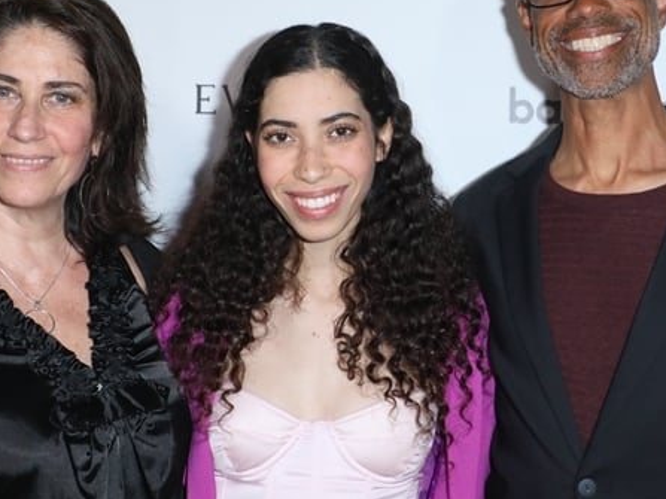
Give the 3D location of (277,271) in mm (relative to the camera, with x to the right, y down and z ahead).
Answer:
(-112, 45, 2372)

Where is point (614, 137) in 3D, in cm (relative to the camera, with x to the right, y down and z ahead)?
(55, -22, 228)

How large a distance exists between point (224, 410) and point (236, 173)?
1.70ft

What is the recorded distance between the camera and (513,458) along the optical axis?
219 centimetres

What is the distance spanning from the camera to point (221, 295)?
7.65 feet

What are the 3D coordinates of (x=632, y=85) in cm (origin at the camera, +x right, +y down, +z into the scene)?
(59, -32, 228)

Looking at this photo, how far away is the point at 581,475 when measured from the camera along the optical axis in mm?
2063

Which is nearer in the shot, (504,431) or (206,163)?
(504,431)

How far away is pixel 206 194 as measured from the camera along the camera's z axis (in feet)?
8.57

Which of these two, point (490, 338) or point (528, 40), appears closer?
point (490, 338)

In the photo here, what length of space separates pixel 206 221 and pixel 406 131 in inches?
18.2

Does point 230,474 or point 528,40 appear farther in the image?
point 528,40

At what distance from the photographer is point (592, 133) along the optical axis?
230 centimetres

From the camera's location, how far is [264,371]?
7.42 feet

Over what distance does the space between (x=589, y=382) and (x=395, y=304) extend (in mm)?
413

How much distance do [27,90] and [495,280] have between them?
946 millimetres

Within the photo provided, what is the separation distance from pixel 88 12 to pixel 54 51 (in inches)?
4.1

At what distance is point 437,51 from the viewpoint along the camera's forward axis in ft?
9.35

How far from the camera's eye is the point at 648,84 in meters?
2.31

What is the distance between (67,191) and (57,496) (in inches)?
24.9

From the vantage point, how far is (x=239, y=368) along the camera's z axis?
224 centimetres
